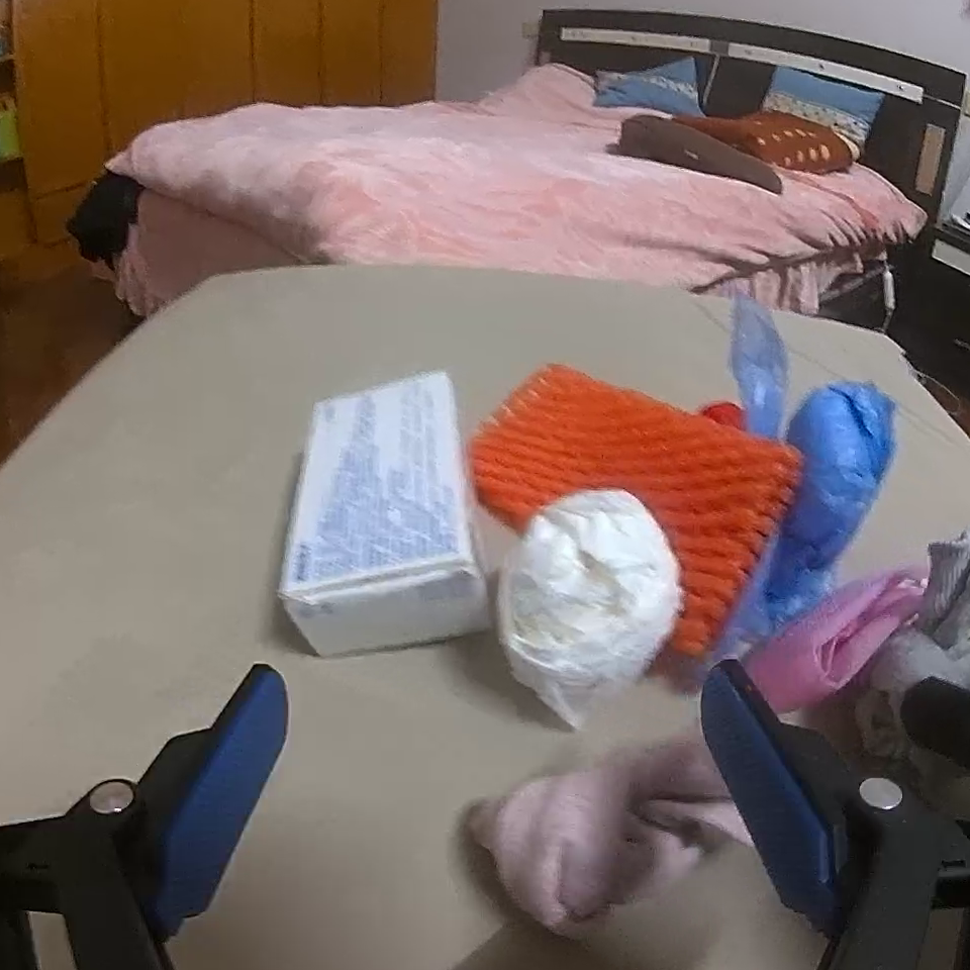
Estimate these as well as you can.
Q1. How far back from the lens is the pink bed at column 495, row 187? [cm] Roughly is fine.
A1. Approximately 64 cm

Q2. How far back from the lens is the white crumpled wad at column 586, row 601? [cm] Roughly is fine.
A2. Approximately 15 cm

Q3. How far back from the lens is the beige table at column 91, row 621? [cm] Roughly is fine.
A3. Approximately 18 cm

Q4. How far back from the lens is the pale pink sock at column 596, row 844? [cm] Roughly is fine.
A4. Approximately 11 cm

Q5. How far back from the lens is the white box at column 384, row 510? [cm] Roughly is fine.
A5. Approximately 18 cm

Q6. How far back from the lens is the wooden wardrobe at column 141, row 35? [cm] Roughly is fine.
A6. Approximately 183 cm

